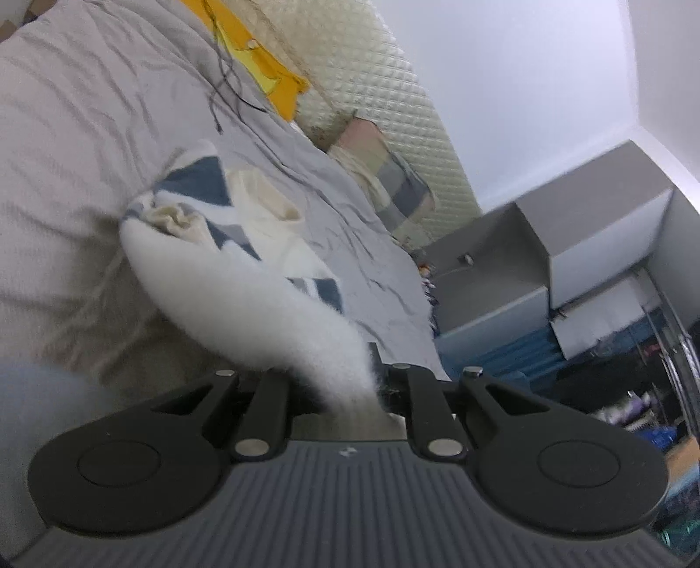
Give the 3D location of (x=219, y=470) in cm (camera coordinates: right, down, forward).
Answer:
(-2.5, 3.8, 5.1)

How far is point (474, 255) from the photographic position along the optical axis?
2170 mm

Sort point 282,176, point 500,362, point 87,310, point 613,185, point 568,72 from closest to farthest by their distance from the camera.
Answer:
point 87,310, point 282,176, point 568,72, point 613,185, point 500,362

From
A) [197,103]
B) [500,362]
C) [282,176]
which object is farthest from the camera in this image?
[500,362]

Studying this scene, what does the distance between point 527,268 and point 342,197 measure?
1426 mm

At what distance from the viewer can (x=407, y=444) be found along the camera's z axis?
0.063 metres

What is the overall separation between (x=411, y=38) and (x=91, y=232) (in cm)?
134.9

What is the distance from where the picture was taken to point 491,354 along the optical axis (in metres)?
2.475

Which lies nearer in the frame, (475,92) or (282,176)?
(282,176)

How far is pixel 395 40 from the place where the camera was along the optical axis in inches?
41.64

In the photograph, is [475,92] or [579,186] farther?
[579,186]

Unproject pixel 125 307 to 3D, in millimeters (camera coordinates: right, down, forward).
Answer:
(-238, 36, 286)

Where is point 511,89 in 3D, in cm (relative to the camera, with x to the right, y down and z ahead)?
(80.3, -91.8, 130.2)

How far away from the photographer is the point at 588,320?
6.827 feet

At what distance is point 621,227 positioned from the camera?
1402 mm

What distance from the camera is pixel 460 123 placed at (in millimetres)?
1445

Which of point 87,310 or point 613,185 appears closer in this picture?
point 87,310

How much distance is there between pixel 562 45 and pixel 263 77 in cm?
146.3

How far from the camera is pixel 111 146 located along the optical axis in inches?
12.94

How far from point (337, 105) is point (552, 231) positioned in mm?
1328

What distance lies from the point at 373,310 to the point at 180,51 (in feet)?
2.874

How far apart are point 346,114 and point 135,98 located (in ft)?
3.332

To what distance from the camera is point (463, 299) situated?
207.9cm
